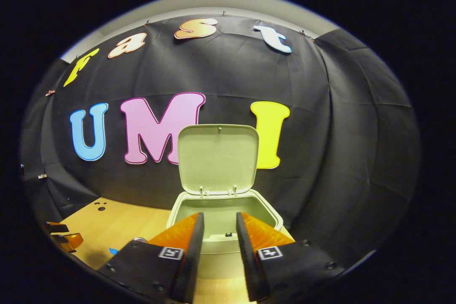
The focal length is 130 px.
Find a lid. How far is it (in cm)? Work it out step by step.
Location: (218, 147)
Endpoints: (178, 159), (256, 159)
Size in the image = 256 - 178 = 78 px
Actual size: about 19.0 cm
Distance from the camera = focal length * actual size / size in the image = 130 * 19.0 / 78 = 31.7 cm
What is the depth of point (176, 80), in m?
0.411
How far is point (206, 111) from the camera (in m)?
0.454
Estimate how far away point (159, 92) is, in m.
0.419
